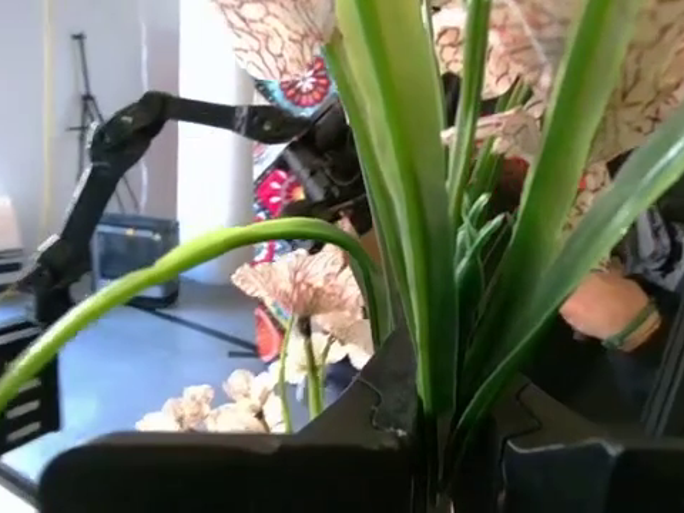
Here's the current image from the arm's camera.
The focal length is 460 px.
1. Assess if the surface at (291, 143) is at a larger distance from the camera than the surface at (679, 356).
yes
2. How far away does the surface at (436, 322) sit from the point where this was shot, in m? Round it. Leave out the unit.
0.08
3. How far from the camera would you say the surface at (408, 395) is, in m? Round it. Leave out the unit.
0.07
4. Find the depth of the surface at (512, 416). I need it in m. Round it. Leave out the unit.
0.06
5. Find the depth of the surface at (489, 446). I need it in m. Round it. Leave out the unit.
0.07
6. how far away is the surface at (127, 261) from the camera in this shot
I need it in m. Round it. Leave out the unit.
3.00
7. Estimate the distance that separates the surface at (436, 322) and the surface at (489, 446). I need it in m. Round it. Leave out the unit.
0.02
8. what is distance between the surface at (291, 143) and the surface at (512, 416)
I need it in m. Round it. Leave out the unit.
0.69
